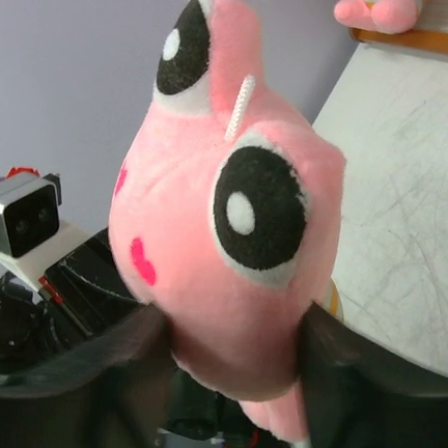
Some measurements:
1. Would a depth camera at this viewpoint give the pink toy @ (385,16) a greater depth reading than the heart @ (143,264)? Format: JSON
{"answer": "yes"}
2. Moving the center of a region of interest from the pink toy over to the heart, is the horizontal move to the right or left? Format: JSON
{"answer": "left"}
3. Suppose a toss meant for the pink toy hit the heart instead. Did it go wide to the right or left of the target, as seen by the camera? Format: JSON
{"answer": "left"}
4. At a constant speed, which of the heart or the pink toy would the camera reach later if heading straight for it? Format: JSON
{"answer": "the pink toy"}
